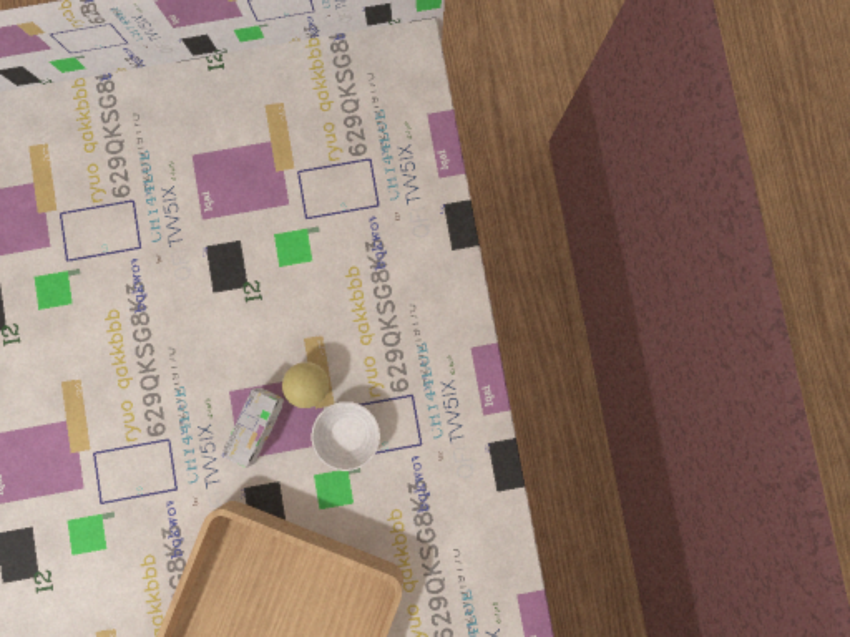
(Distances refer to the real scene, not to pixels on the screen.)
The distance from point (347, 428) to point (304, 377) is 101 mm.
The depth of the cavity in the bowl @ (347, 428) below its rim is 28 mm.
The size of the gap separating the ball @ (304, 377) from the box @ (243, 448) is 7 mm.
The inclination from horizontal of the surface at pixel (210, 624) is 0°.
